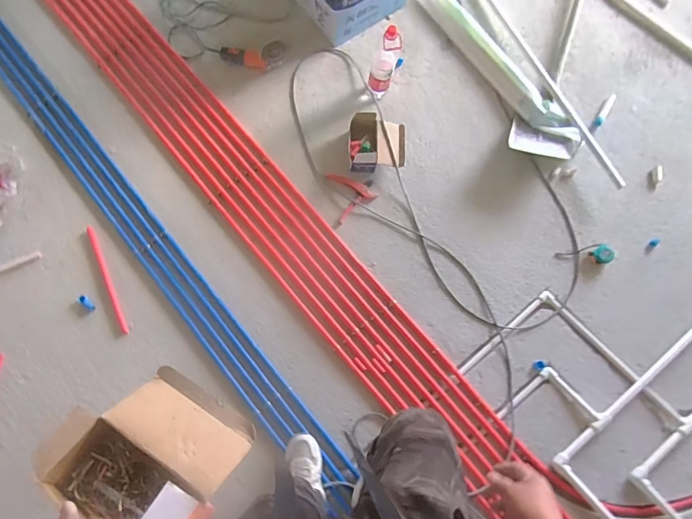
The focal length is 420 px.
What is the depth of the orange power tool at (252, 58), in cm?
171.4
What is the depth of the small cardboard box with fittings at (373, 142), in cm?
159.8
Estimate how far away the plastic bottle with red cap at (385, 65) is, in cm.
155.1
